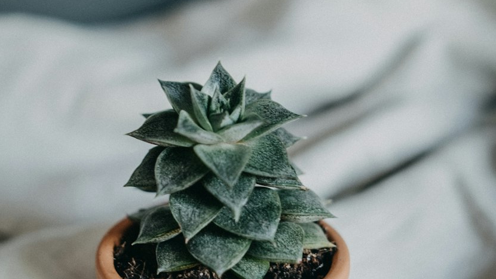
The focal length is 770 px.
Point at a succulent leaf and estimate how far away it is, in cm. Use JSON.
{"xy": [162, 130], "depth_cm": 19.8}
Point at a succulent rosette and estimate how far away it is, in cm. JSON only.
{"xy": [224, 181], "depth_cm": 18.9}
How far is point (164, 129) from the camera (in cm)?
19.8
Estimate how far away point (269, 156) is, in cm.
19.9
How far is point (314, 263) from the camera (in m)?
0.211
